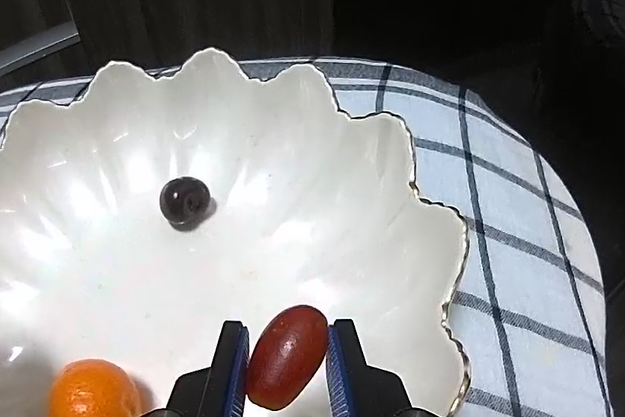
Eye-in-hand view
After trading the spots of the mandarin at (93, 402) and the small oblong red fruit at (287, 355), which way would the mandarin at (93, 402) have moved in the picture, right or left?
Right
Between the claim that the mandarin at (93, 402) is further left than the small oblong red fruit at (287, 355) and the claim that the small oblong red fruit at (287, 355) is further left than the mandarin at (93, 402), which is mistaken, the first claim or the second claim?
The second claim
